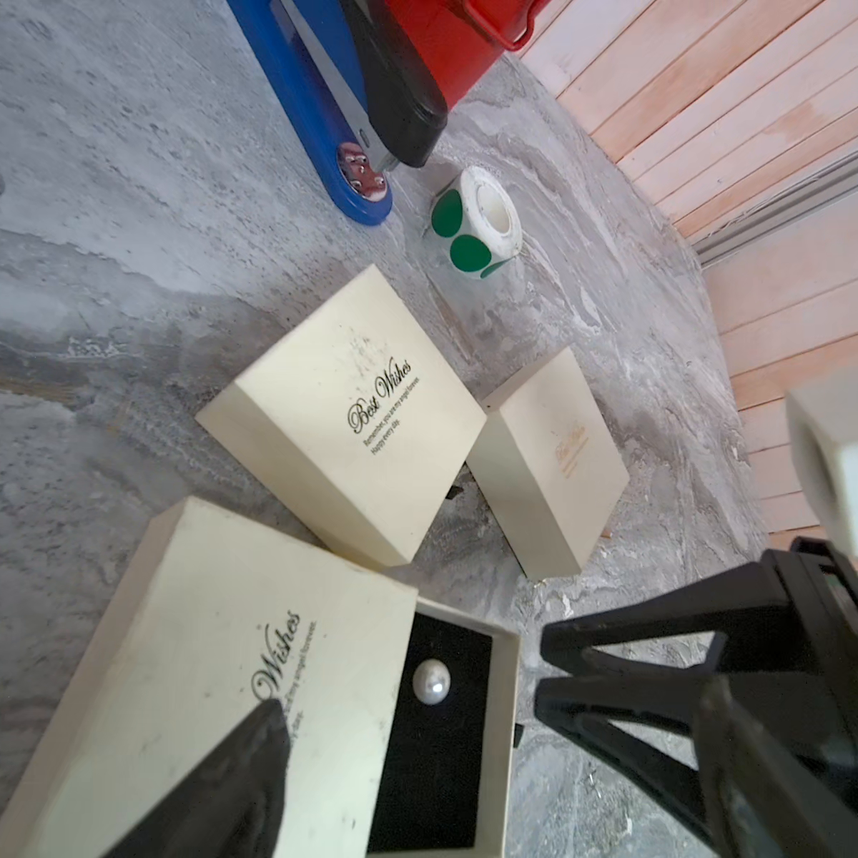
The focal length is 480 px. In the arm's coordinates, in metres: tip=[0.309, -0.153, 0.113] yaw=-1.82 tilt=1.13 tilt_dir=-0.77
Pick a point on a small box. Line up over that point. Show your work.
Small box: at (545, 462)
Spot straight below the gripper: (331, 703)
Error right in the picture ≈ 0.103 m
Error up in the picture ≈ 0.097 m
Picture right, in the arm's axes = (cos(yaw), sin(yaw)) = (cos(-1.82), sin(-1.82)) = (-0.247, -0.969)
Picture up, in the arm's axes = (-sin(yaw), cos(yaw)) = (0.969, -0.247)
Move = error right × picture right + error up × picture up = 0.103 × (-0.247, -0.969) + 0.097 × (0.969, -0.247) = (0.069, -0.124) m
Target = tip + move = (0.309, -0.153) + (0.069, -0.124) = (0.378, -0.277) m
Distance to move = √(0.069² + (-0.124)²) = 0.142 m
Lined up before the move (within 0.02 m)? 0.142 ≥ 0.02, so no
